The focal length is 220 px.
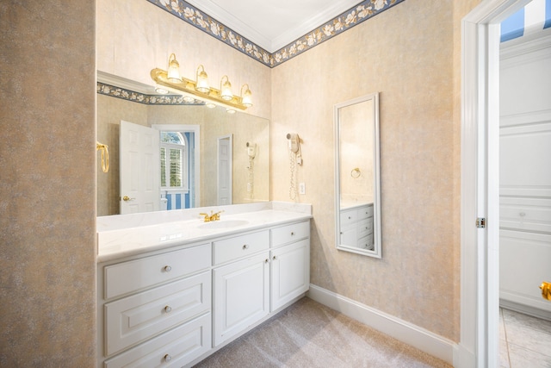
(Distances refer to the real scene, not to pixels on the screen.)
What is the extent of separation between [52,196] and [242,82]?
1954 mm

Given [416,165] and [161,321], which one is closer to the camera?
[161,321]

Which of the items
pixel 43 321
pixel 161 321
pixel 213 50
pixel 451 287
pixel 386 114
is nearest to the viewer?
pixel 43 321

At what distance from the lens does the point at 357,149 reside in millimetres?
1894

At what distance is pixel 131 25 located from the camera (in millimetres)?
1573

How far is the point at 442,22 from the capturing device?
1462 millimetres

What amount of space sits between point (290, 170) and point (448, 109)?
1.41 m

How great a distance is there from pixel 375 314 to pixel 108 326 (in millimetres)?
1805

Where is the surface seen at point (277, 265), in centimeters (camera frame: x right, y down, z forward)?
(2, 70, 189)

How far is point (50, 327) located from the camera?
2.45 feet

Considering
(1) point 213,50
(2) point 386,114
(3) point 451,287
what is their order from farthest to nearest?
(1) point 213,50, (2) point 386,114, (3) point 451,287

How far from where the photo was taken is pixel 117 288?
1.06m

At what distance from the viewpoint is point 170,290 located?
124 centimetres

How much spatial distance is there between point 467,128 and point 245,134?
1.80 meters

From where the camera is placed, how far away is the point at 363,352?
156 cm

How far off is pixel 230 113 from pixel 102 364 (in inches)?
77.7

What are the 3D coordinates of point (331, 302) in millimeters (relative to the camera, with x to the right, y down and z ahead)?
(520, 1113, 2088)

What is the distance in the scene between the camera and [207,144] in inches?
81.2

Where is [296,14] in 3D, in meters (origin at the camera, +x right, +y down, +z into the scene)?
(0.20, -1.59, 2.09)

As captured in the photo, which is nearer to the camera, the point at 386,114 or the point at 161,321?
the point at 161,321

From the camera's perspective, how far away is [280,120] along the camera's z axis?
8.24ft

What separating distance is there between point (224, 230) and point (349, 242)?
3.69ft
